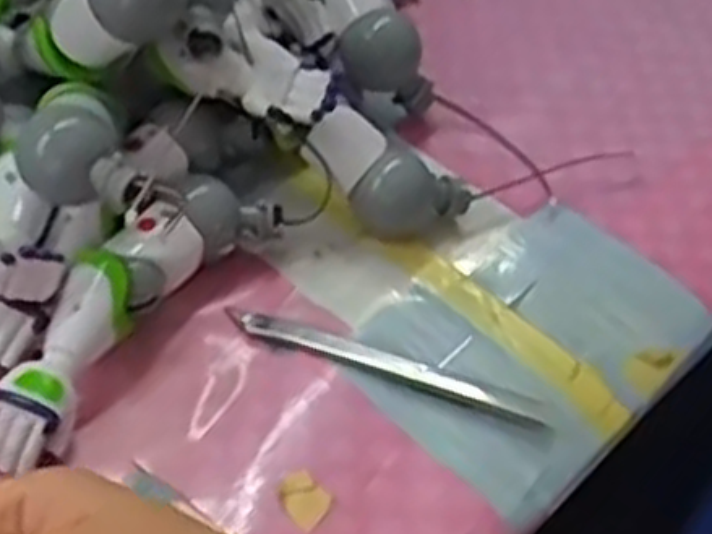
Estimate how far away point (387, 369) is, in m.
0.449
